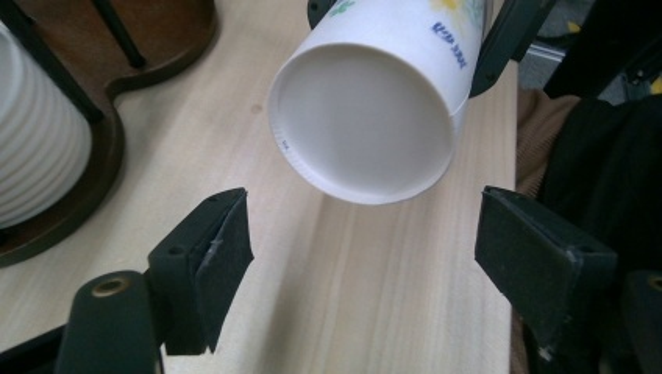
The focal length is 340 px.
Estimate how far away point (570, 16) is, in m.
1.285
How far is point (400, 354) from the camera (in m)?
0.144
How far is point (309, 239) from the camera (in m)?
0.160
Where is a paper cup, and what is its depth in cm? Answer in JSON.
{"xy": [370, 88], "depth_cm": 8.6}
